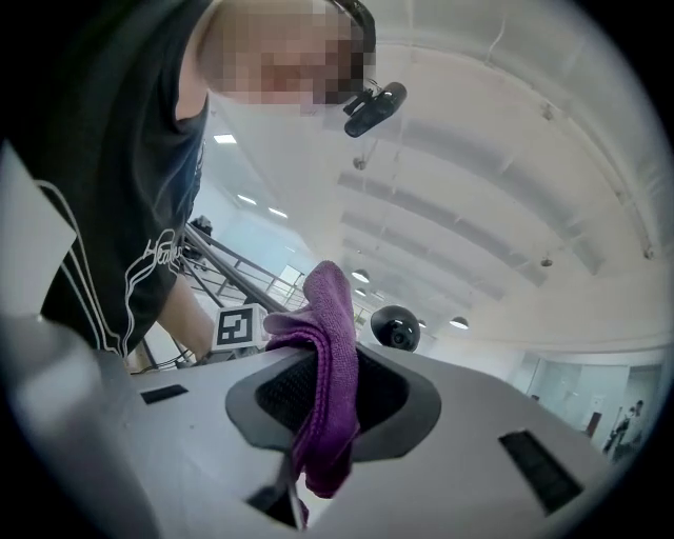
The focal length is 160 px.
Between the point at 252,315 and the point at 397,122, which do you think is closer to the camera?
the point at 252,315

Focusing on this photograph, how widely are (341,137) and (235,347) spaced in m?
3.645

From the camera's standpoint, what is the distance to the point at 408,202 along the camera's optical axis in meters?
3.452

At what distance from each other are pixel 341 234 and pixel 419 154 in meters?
4.123

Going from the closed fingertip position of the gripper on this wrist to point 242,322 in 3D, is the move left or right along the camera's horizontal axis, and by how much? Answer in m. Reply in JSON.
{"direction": "left", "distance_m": 0.130}

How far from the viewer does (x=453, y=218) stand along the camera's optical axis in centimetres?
310.5

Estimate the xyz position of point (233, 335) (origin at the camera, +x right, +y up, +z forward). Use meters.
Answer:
(-0.144, -0.096, 0.185)

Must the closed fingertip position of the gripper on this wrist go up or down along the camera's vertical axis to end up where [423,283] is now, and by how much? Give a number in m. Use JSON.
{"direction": "down", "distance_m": 0.669}

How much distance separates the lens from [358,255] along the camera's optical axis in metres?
6.886

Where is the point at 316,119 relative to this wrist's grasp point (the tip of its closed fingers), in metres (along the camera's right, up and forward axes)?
(-0.395, 2.782, 2.221)

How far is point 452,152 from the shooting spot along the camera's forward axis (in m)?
1.812

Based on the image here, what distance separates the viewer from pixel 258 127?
5.830ft

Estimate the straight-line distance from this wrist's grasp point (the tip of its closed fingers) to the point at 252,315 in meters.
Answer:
0.162

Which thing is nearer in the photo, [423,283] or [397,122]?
[397,122]

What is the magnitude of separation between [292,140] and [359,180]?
1912 millimetres

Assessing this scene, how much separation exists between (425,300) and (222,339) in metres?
8.051

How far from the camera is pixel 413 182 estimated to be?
9.661 feet

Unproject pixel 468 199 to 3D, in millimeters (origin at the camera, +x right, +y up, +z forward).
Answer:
(2522, 1286, 2443)

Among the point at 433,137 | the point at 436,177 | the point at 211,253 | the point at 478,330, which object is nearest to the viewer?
the point at 211,253

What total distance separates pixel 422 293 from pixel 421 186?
5020 mm

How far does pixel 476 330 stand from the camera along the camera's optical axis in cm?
458.7

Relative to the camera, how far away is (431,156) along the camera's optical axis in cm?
213.5

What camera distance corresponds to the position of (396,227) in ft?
14.501

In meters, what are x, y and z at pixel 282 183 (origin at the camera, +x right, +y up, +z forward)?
(-1.092, 1.622, 2.846)

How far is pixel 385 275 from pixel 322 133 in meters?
5.900

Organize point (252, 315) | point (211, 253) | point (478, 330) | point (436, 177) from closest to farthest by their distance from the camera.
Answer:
point (252, 315)
point (211, 253)
point (436, 177)
point (478, 330)

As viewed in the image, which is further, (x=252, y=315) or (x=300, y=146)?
(x=300, y=146)
